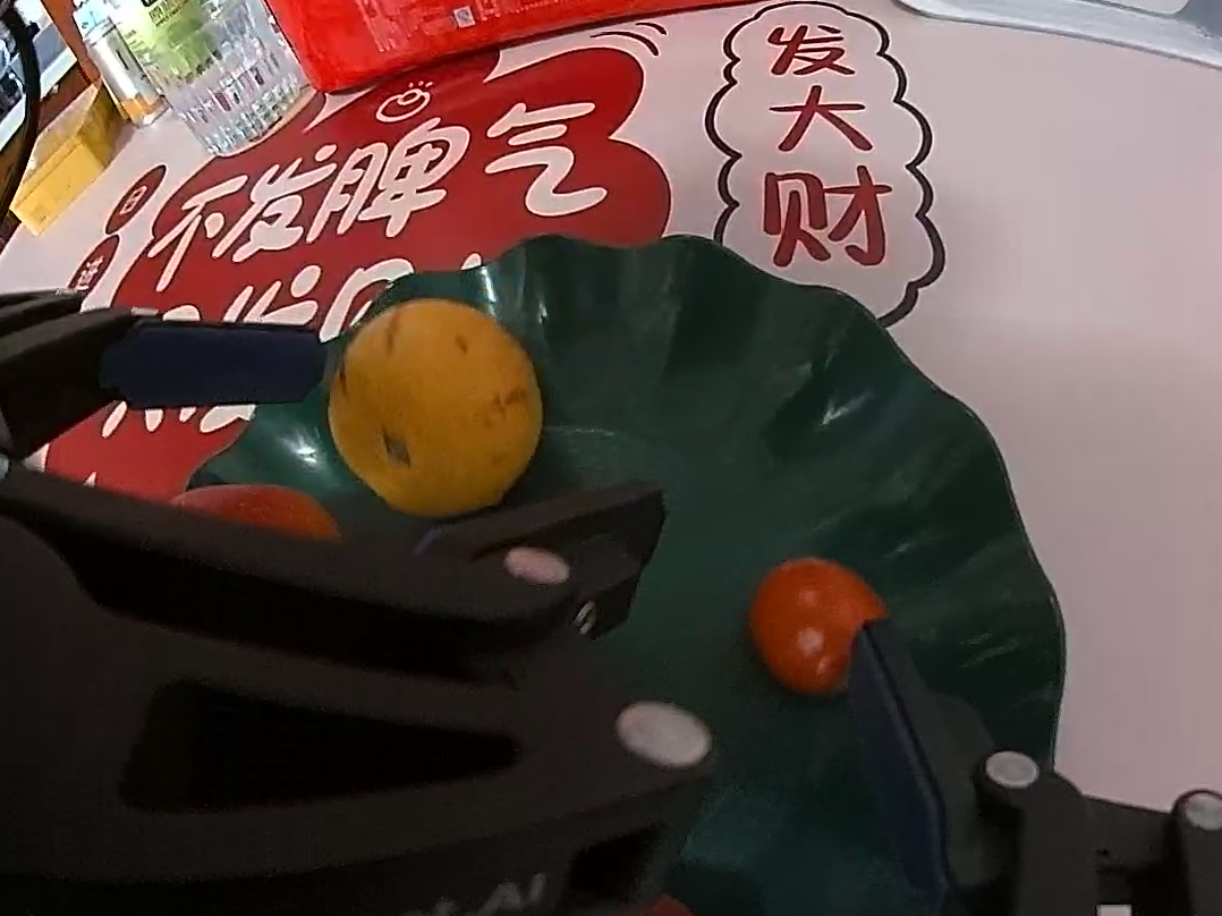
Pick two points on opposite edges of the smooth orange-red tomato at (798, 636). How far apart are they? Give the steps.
Actual span ≈ 2.8 cm
Endpoints: (773, 677), (843, 566)
Span in the image = sqrt((843 - 773)^2 + (677 - 566)^2) = 131 px
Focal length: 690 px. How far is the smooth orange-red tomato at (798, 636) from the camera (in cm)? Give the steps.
Distance from the camera = focal length * actual span / span in the image = 690 * 2.8 / 131 = 14.7 cm
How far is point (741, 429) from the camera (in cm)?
17.1
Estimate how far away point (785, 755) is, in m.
0.139
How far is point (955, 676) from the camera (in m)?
0.129
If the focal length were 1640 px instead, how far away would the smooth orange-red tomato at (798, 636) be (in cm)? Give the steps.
Distance from the camera = focal length * actual span / span in the image = 1640 * 2.8 / 131 = 35.1 cm
